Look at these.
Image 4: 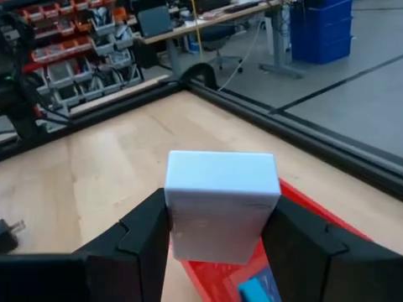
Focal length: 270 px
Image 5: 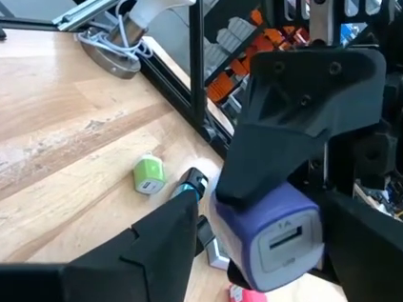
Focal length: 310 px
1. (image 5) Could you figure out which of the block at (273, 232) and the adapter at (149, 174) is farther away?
adapter
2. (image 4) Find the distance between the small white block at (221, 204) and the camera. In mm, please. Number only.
83
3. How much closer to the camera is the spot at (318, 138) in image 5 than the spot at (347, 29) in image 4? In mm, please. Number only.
2817
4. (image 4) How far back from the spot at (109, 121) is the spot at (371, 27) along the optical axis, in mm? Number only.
3196
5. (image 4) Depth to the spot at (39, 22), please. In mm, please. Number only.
1792
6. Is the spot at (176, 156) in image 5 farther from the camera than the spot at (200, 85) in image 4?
No.
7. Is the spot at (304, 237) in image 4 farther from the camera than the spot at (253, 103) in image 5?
No.
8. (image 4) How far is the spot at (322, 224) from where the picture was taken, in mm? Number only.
74
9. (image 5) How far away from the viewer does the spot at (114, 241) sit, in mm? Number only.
69
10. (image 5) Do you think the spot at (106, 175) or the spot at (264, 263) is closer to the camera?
spot at (264, 263)
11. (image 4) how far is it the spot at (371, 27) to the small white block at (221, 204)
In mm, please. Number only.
4684
